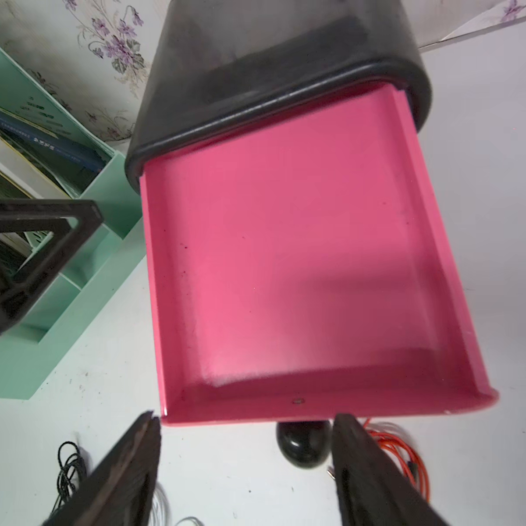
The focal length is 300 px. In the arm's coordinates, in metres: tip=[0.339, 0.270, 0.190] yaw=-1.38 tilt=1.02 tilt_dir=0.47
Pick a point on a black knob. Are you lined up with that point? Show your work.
Black knob: pixel (300, 448)
Spot straight below the gripper: (297, 431)
Gap right in the image ~ 0.001 m
Gap up in the image ~ -0.007 m
Image right, in the arm's axes = (cos(yaw), sin(yaw)) = (cos(-1.38), sin(-1.38)) = (0.190, -0.982)
Image up, in the arm's axes = (-sin(yaw), cos(yaw)) = (0.982, 0.190)
Move = gap right * image right + gap up * image up = 0.001 * (0.190, -0.982) + (-0.007) * (0.982, 0.190) = (-0.007, -0.002) m
Target = tip + move = (0.339, 0.270) + (-0.007, -0.002) = (0.332, 0.268) m
Length of the move = sqrt((-0.007)**2 + (-0.002)**2) = 0.007 m
Lined up (within 0.02 m)? 0.007 < 0.02, so yes
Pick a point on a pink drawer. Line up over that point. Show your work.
Pink drawer: pixel (294, 254)
Spot straight below the gripper: (297, 431)
Gap right in the image ~ 0.007 m
Gap up in the image ~ 0.094 m
Image right, in the arm's axes = (cos(yaw), sin(yaw)) = (cos(-1.38), sin(-1.38)) = (0.190, -0.982)
Image up, in the arm's axes = (-sin(yaw), cos(yaw)) = (0.982, 0.190)
Move = gap right * image right + gap up * image up = 0.007 * (0.190, -0.982) + 0.094 * (0.982, 0.190) = (0.094, 0.011) m
Target = tip + move = (0.339, 0.270) + (0.094, 0.011) = (0.433, 0.281) m
Length of the move = sqrt(0.094**2 + 0.011**2) = 0.095 m
Lined up to begin with (within 0.02 m)? 0.095 >= 0.02, so no
